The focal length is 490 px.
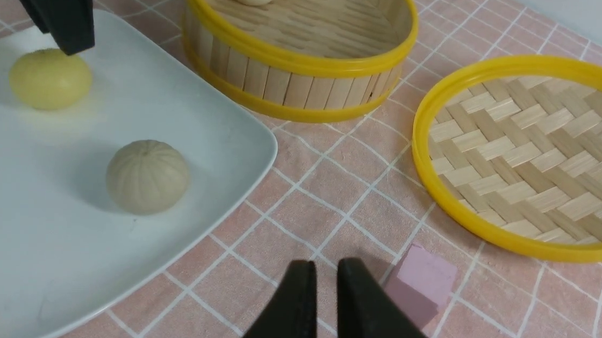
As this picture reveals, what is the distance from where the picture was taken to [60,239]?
314mm

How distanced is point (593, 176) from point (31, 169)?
445 millimetres

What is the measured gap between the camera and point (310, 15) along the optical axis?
0.50 metres

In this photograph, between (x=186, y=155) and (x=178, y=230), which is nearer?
(x=178, y=230)

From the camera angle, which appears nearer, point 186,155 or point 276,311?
point 276,311

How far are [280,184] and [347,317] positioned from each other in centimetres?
28.7

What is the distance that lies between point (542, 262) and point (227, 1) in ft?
1.21

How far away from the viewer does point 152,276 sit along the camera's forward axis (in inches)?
11.58

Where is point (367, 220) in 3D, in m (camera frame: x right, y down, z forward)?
(0.051, 0.040, 0.377)

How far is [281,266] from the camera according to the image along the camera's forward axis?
1.101 ft

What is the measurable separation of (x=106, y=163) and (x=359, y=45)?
0.864 feet

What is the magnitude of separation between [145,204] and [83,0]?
14.4cm

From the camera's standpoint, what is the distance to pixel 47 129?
0.37 meters

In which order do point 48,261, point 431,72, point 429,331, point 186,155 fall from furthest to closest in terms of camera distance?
point 431,72 > point 186,155 > point 429,331 > point 48,261

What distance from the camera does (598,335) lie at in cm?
35.2

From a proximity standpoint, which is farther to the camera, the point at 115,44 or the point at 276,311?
the point at 115,44

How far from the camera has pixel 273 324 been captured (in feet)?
0.28

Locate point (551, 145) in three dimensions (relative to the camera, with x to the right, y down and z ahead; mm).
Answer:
(229, -22, 445)

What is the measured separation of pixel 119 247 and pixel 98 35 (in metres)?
0.22

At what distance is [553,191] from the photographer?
1.362 feet

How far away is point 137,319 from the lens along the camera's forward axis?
293 mm

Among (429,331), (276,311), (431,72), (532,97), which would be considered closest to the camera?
(276,311)

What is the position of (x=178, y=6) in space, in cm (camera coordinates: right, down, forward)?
(-12.7, -16.9, 51.1)
